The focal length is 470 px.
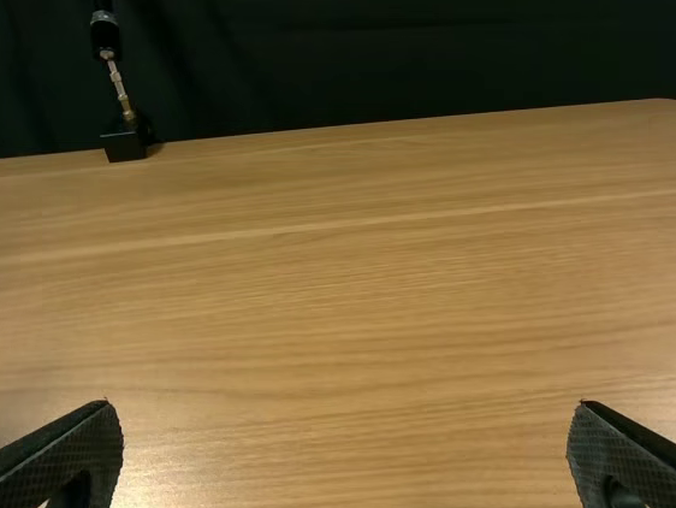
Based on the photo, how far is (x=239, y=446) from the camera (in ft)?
0.817

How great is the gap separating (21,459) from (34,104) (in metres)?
0.738

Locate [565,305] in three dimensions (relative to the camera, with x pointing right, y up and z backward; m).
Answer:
(0.155, -0.035, -0.314)

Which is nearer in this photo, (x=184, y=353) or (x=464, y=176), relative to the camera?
(x=184, y=353)

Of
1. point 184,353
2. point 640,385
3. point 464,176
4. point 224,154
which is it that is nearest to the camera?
point 640,385

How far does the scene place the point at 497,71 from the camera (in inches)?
25.96

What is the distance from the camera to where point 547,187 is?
0.438 m

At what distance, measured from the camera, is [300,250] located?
388 mm

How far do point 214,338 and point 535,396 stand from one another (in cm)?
20.3

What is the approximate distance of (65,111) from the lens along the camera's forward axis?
0.659 metres

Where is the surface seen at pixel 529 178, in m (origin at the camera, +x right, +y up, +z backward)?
(0.187, 0.074, -0.454)

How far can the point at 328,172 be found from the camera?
0.497 metres

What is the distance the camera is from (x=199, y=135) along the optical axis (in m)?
0.711

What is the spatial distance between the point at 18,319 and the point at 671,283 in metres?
0.474

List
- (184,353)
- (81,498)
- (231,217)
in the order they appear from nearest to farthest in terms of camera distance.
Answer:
(81,498) < (184,353) < (231,217)

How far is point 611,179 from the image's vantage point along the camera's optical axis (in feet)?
1.448

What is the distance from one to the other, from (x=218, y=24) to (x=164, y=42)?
8.0 centimetres

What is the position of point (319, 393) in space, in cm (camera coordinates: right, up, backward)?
(-1.1, -8.1, -27.3)

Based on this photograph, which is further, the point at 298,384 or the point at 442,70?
the point at 442,70

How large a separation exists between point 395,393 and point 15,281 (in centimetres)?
32.9

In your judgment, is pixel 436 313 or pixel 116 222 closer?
pixel 436 313

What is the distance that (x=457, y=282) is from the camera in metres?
0.341

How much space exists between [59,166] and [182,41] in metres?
0.234
